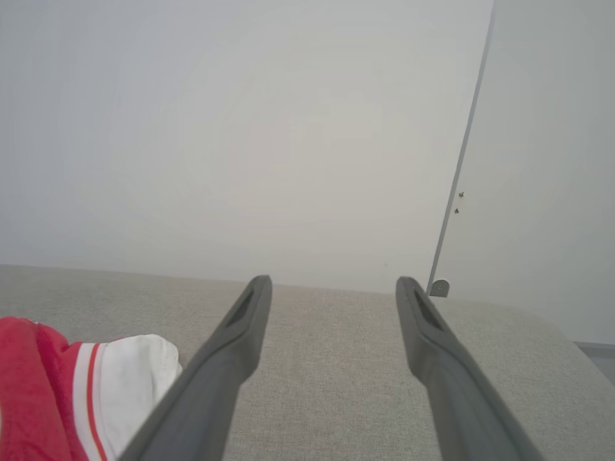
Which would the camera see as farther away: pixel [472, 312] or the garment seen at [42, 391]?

pixel [472, 312]

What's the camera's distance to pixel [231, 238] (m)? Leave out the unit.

0.692

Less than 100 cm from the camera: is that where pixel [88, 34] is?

yes

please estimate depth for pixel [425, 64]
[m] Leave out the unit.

0.514

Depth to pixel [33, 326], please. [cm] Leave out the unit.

25.9

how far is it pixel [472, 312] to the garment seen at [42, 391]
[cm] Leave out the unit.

50.2

